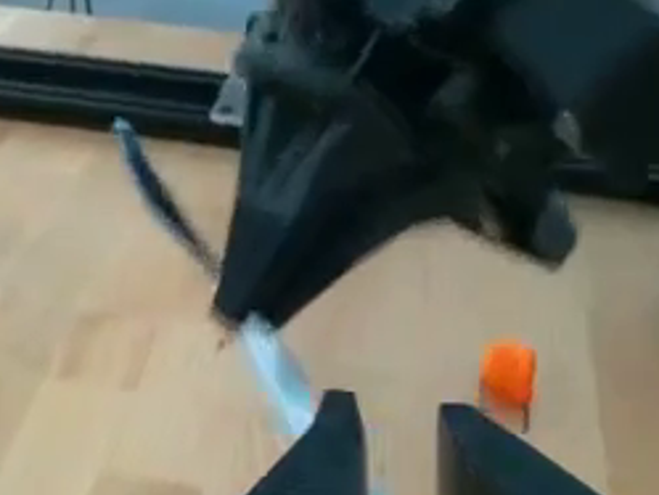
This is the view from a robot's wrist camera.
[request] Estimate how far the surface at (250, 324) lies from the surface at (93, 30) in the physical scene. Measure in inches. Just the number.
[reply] 21.4
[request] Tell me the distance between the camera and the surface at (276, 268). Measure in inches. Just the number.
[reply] 9.6
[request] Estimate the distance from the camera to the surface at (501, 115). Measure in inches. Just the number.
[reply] 9.9
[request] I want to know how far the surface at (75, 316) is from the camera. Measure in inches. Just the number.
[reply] 18.4
